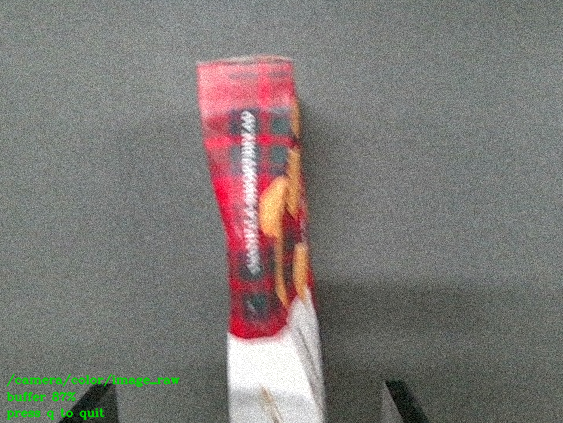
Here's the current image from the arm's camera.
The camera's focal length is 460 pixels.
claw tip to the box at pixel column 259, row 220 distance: 3 inches.
